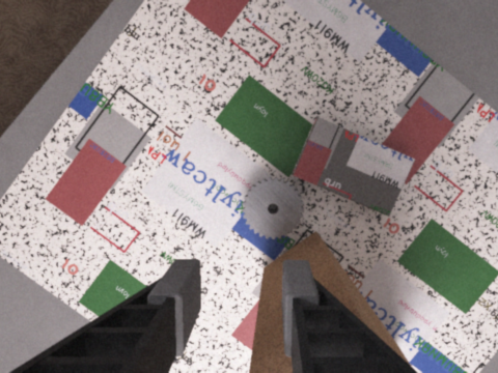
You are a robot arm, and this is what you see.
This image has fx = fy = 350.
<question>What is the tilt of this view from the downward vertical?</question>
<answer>7 deg</answer>
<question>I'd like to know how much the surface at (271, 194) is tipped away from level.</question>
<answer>0 deg</answer>
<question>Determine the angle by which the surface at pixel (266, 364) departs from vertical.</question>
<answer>0 deg</answer>
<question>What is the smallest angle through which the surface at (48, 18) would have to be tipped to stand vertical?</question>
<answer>0 deg</answer>
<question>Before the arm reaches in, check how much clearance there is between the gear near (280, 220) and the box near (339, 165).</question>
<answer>0.7 cm</answer>
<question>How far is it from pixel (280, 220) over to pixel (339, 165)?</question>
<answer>6.9 cm</answer>
